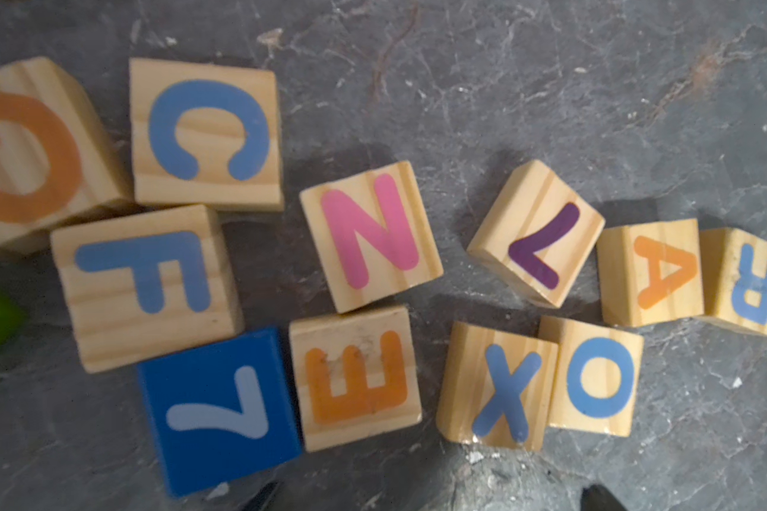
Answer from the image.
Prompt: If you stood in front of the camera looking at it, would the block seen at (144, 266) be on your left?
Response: No

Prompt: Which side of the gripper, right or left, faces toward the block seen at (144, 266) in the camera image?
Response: Left

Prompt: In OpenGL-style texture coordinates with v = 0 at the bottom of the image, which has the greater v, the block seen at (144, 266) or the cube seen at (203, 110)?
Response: The cube

